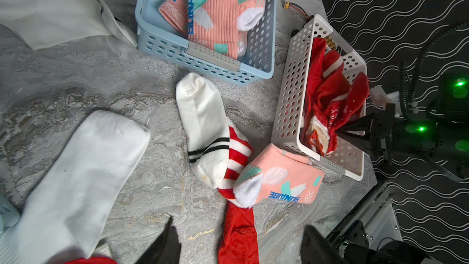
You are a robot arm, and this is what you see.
> Looking at the gripper, is the white basket at (286, 141) off to its left or its right?
(A) left
(B) right
B
> Determine if the end effector, advanced 14 cm along its pointing direction, would still be short of the white basket at (286, 141).
(A) No
(B) Yes
B
